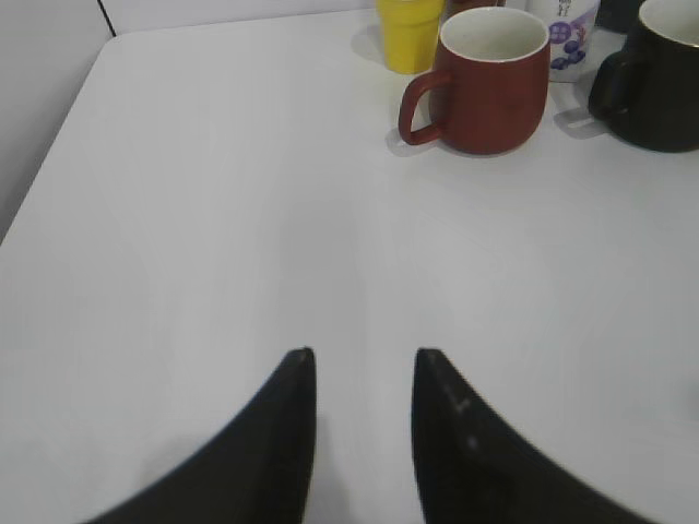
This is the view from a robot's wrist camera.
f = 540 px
From the viewpoint of this photo, the surface at (625, 480) is 0.257 m away.
Seen from the camera, the surface at (177, 408) lies at a depth of 0.301 m.
In camera coordinates, the surface at (441, 341) has a depth of 0.316 m.
The distance between the camera and the surface at (536, 467) comes out to 0.074 m.
The distance between the lens and the surface at (508, 314) is 0.324 m.
Relative to the camera, the surface at (575, 188) sits at a depth of 0.392 m.
